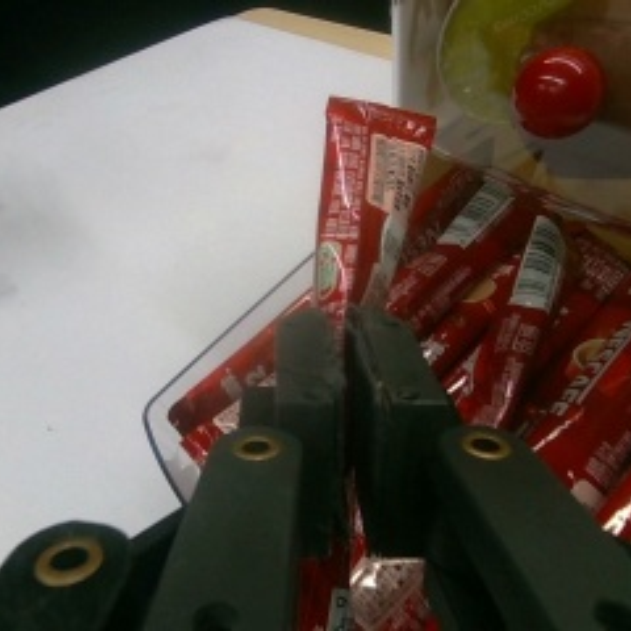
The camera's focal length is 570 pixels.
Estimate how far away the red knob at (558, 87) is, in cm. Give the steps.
Actual span: about 1.7 cm
Opposite edges: (558, 48), (558, 138)
Span in pixels = 138 - 48 = 90 px
Distance = focal length * actual span / span in pixels = 570 * 1.7 / 90 = 10.8 cm
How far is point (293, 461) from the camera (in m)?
0.067
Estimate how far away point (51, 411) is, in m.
0.249
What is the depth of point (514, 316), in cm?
16.3
